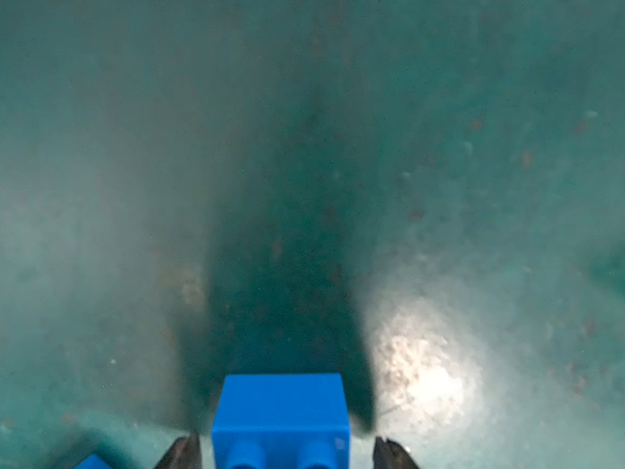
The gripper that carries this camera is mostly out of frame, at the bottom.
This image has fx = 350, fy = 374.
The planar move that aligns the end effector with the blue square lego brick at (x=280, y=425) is 0 cm to the left and 2 cm up.
